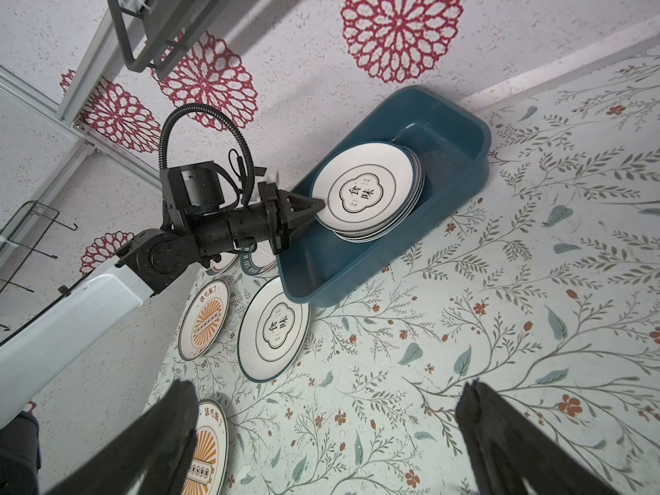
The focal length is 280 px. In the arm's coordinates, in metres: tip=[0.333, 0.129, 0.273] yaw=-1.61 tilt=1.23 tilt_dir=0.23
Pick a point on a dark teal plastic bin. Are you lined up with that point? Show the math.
Dark teal plastic bin: pixel (324, 265)
Where the gripper would land, going straight down: (498, 446)
Error right in the image ~ -0.197 m
Error up in the image ~ 0.260 m
Image right, in the arm's axes = (cos(yaw), sin(yaw)) = (cos(-1.61), sin(-1.61)) = (-0.039, -0.999)
Image up, in the arm's axes = (-sin(yaw), cos(yaw)) = (0.999, -0.039)
Move = error right * image right + error up * image up = -0.197 * (-0.039, -0.999) + 0.260 * (0.999, -0.039) = (0.267, 0.187) m
Target = tip + move = (0.333, 0.129) + (0.267, 0.187) = (0.600, 0.316) m
Length of the move = sqrt(0.267**2 + 0.187**2) = 0.326 m
Lined up (within 0.02 m)? 0.326 >= 0.02, so no
